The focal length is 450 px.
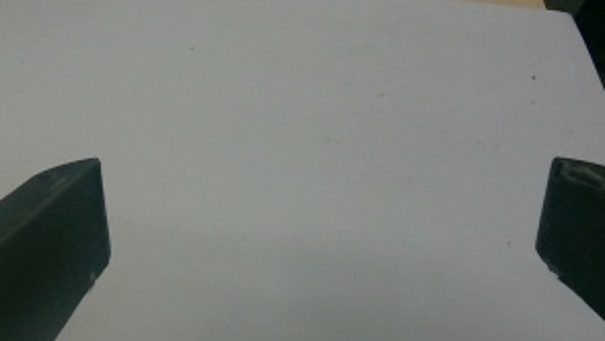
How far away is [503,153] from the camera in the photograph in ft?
0.840

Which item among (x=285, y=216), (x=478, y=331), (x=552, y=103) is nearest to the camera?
(x=478, y=331)

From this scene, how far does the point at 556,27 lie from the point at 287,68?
19.9 cm

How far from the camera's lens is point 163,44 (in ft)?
1.042

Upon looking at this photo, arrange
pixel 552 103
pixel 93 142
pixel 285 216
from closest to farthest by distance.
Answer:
pixel 285 216
pixel 93 142
pixel 552 103

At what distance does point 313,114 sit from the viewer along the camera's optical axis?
0.274m

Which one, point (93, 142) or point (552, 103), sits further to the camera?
point (552, 103)

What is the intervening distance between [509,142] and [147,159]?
0.680ft

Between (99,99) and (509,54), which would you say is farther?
(509,54)

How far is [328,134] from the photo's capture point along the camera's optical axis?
264 mm

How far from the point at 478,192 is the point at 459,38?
5.24 inches

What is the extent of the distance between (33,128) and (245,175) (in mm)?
140

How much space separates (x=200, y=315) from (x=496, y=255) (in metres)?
0.140

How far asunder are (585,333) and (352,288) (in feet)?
0.320

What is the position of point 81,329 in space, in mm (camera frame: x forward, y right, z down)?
(193, -97, 69)

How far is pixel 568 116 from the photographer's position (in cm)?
27.4

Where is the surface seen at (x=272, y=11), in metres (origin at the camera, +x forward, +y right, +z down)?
(0.341, -0.023, -0.124)

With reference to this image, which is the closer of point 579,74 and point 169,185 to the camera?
point 169,185

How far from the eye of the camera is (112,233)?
8.76 inches

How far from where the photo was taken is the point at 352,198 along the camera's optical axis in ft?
0.776

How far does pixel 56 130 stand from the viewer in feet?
0.872

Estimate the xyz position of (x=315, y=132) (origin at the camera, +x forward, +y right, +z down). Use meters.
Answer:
(0.264, 0.007, -0.023)

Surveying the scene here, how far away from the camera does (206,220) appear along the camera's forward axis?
22.8cm
